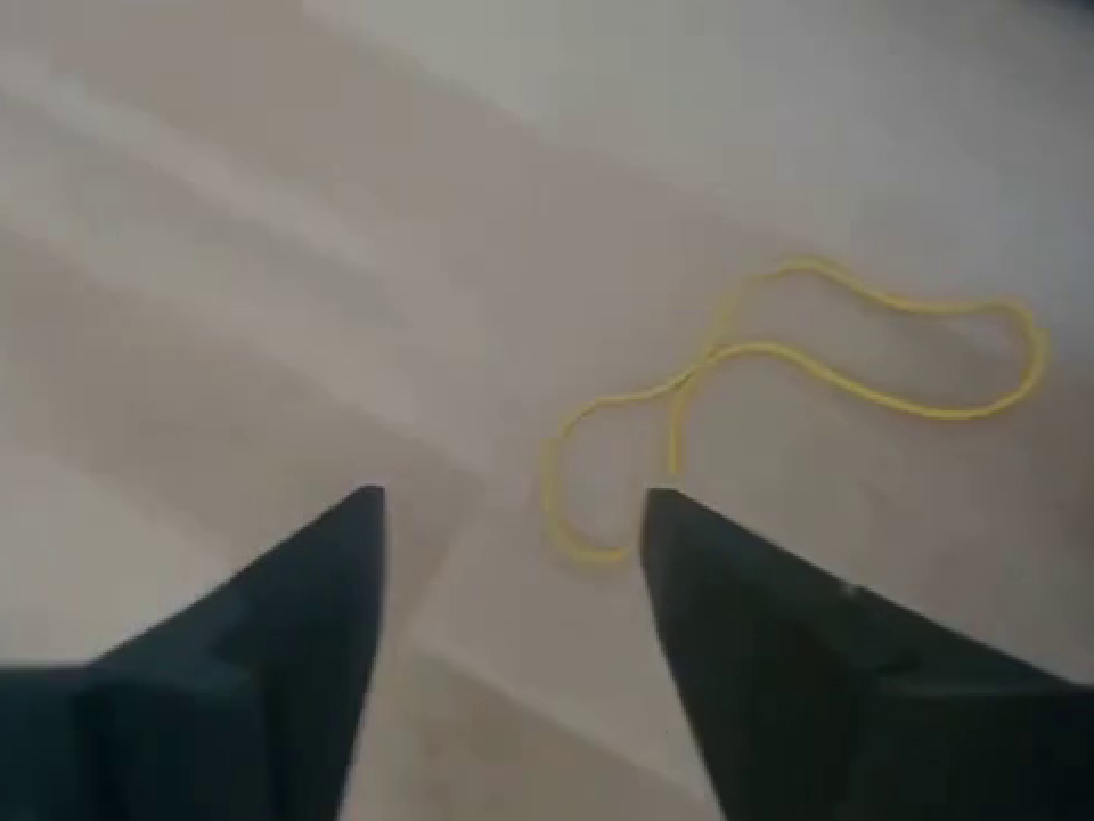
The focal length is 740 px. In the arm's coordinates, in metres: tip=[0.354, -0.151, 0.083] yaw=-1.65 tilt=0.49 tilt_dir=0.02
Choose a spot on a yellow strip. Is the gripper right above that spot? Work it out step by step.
Yellow strip: at (577, 546)
Going straight down, the gripper lands at: (501, 520)
Gap right in the picture ~ 0.021 m
Gap up in the picture ~ -0.006 m
Picture right, in the arm's axes = (cos(yaw), sin(yaw)) = (cos(-1.65), sin(-1.65)) = (-0.079, -0.997)
Picture up, in the arm's axes = (-sin(yaw), cos(yaw)) = (0.997, -0.079)
Move = gap right * picture right + gap up * picture up = 0.021 * (-0.079, -0.997) + (-0.006) * (0.997, -0.079) = (-0.008, -0.020) m
Target = tip + move = (0.354, -0.151) + (-0.008, -0.020) = (0.346, -0.171) m
Length of the move = sqrt((-0.008)**2 + (-0.020)**2) = 0.022 m
Lined up (within 0.02 m)? 0.022 >= 0.02, so no
